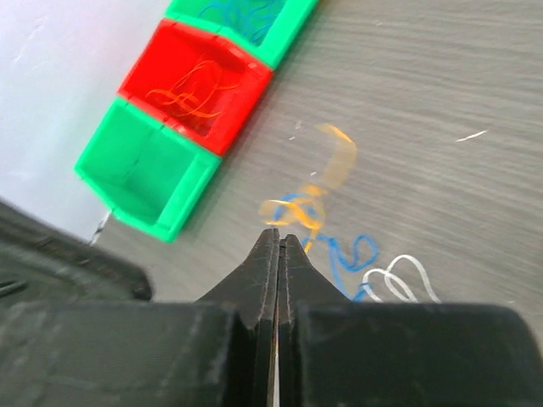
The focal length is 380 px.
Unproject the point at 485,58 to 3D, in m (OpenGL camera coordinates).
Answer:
(0.204, 0.138, -0.350)

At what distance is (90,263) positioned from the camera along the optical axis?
12.5 cm

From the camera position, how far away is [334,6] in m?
0.464

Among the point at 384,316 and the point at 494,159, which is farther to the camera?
the point at 494,159

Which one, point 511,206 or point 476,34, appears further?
point 476,34

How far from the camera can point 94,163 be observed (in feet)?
1.723

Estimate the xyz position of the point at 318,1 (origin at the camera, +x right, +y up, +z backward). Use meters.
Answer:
(0.061, 0.258, -0.480)

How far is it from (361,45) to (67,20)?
0.387 m

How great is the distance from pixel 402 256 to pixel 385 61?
212mm

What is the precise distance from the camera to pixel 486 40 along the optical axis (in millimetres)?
354

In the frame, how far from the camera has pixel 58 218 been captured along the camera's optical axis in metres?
0.608

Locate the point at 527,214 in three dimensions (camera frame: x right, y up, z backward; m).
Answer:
(0.208, -0.009, -0.300)

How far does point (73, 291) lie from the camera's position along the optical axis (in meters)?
0.123

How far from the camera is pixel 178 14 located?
49.2 centimetres

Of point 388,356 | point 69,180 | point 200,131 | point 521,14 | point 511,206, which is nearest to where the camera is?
point 388,356

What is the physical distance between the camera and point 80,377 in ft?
0.103

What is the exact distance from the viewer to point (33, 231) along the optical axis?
12.5 centimetres

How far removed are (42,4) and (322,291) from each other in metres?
0.564

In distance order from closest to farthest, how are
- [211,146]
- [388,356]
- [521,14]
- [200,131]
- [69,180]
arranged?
1. [388,356]
2. [521,14]
3. [211,146]
4. [200,131]
5. [69,180]

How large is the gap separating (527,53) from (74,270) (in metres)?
0.394

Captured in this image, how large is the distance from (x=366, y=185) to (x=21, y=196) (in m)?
0.487

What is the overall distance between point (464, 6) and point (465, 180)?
7.36 inches

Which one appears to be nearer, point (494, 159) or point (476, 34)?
point (494, 159)
